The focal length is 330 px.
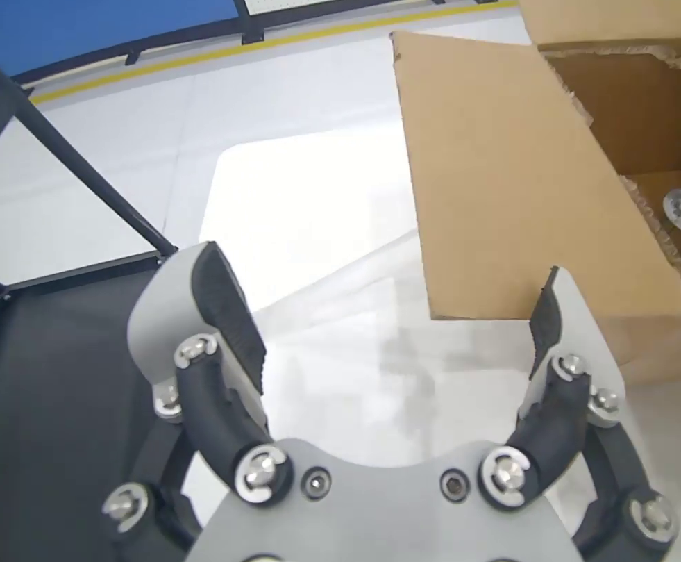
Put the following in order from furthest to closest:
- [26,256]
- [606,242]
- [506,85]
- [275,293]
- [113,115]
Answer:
[113,115], [26,256], [275,293], [506,85], [606,242]

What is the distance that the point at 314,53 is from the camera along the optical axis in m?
1.82

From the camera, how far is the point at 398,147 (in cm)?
42.4

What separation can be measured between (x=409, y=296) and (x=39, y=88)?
9.958 feet

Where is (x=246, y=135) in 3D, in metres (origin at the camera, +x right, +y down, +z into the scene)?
(-0.436, -0.673, 1.531)

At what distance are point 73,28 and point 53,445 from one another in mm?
2518

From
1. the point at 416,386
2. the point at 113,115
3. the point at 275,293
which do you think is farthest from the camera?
the point at 113,115

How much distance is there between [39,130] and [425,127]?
49.0cm

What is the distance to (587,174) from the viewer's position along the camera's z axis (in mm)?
156

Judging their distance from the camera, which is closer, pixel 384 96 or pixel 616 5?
pixel 616 5

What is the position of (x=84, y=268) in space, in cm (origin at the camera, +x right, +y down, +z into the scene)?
(-49.6, -2.5, 68.2)

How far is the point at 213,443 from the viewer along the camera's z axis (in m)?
0.07

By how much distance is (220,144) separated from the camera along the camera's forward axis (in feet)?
5.02

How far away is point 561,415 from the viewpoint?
6.9 cm

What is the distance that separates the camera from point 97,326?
631 millimetres

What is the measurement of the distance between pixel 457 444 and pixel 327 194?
297 millimetres

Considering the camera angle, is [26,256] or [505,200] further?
[26,256]

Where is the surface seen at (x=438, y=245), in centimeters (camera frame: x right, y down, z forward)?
(4.3, -1.5, 14.0)

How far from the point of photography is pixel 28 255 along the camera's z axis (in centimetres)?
137.8

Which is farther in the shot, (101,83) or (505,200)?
(101,83)

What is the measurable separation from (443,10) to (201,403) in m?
2.49

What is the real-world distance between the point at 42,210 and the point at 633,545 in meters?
2.00

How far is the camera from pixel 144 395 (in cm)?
55.2
